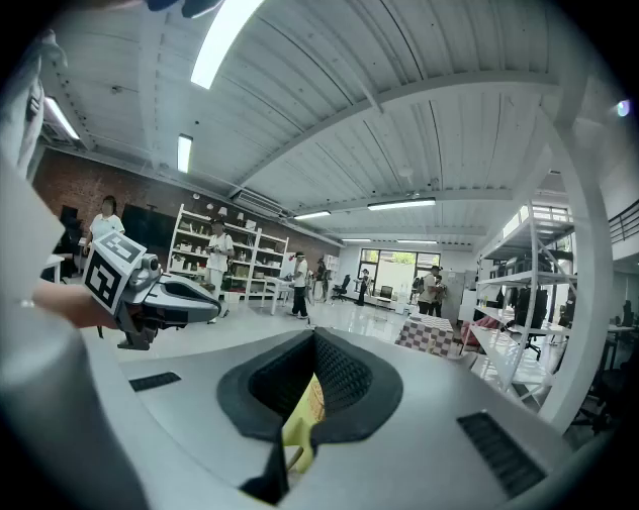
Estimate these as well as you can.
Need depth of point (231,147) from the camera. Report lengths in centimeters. Approximately 198.8 centimeters
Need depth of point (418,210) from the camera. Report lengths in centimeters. Approximately 307.7 centimeters
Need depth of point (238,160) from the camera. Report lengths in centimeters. Approximately 230.9 centimeters
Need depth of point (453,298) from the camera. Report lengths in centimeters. Approximately 401.2 centimeters
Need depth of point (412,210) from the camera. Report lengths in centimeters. Approximately 315.3 centimeters
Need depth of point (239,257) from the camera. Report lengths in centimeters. Approximately 368.4 centimeters
